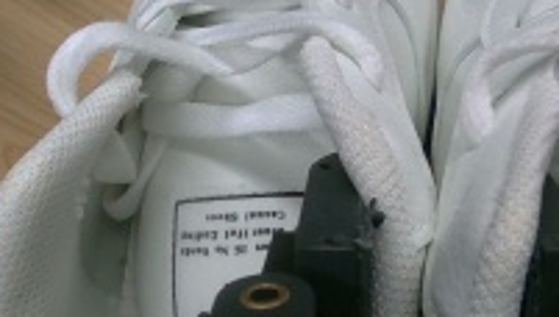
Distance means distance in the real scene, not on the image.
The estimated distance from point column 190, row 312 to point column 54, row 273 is 0.037 m.
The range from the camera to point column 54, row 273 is 0.099 m.
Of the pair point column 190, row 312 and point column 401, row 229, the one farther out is point column 190, row 312.
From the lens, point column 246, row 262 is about 0.130 m away.
